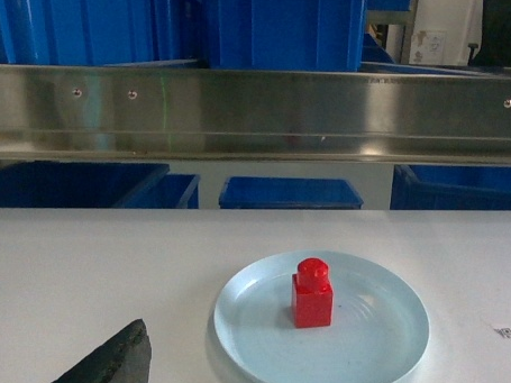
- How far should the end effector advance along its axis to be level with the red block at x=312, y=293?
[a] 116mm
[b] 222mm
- [b]
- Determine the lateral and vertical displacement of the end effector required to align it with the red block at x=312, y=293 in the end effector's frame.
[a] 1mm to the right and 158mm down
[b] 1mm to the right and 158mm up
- [a]
